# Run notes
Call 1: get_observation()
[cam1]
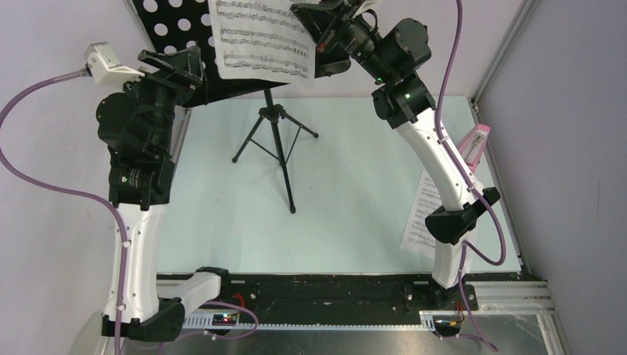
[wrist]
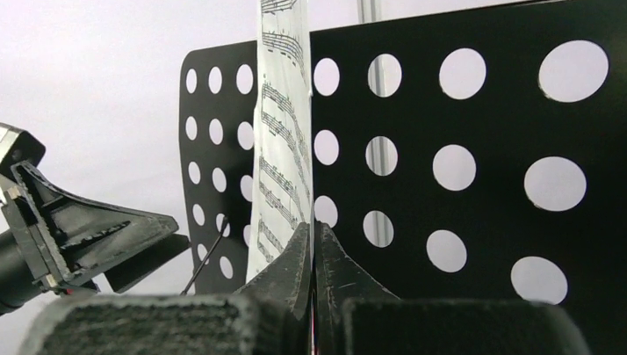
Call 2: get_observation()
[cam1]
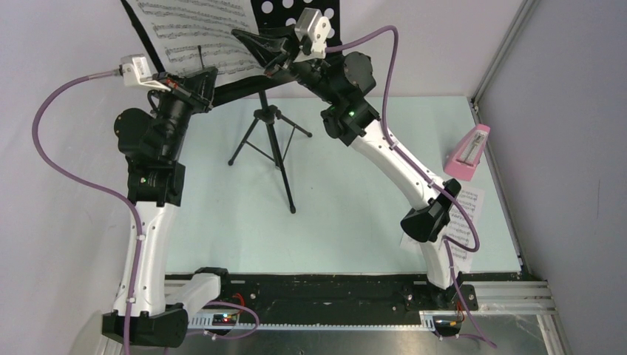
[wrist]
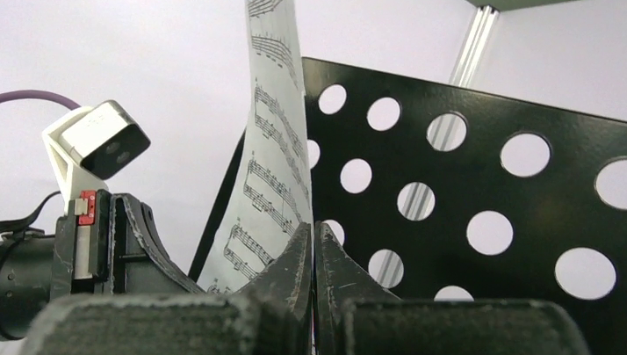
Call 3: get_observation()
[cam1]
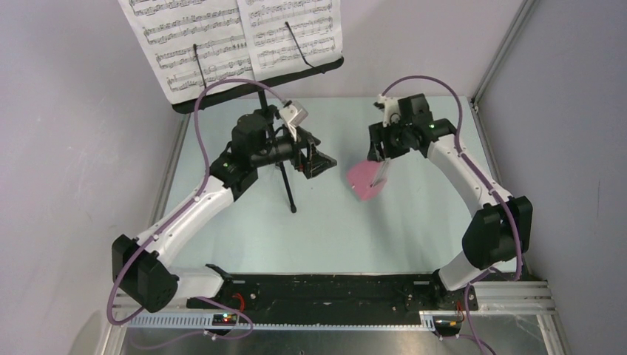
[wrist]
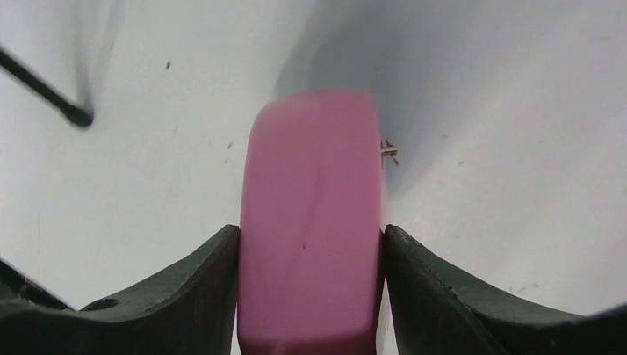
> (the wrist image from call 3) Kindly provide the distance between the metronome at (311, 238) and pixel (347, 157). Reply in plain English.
distance from the metronome at (311, 238) to pixel (347, 157) is roughly 3.9 cm
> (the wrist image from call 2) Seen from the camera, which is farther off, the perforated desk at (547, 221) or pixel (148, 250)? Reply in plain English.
From the camera's viewpoint, the farther of the perforated desk at (547, 221) and pixel (148, 250) is pixel (148, 250).
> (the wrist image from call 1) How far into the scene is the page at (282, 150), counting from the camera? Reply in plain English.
Along the camera's viewing axis, the page at (282, 150) is 16.7 cm out.
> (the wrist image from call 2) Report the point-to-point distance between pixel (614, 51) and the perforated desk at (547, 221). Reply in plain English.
Measured point to point, pixel (614, 51) and the perforated desk at (547, 221) are 49.3 cm apart.
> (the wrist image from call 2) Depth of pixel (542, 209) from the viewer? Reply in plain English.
As far as I can tell, pixel (542, 209) is 19.0 cm from the camera.
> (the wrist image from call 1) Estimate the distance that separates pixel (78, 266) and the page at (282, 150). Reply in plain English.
Taking depth into account, pixel (78, 266) and the page at (282, 150) are 19.8 cm apart.
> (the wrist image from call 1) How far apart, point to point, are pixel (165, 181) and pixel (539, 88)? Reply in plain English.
The vector from pixel (165, 181) to pixel (539, 88) has a length of 60.8 cm.
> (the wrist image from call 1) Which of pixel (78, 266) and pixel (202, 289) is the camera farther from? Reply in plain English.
Of the two, pixel (78, 266) and pixel (202, 289), the farther is pixel (202, 289).
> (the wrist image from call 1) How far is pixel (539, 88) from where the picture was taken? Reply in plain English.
As far as I can tell, pixel (539, 88) is 15.5 cm from the camera.
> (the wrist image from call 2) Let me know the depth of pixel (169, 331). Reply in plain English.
The distance from the camera to pixel (169, 331) comes out to 3.2 cm.
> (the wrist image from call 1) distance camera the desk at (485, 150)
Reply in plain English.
Measured from the camera, the desk at (485, 150) is 17.3 cm away.
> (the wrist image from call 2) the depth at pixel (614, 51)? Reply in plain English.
The camera is separated from pixel (614, 51) by 52.3 cm.
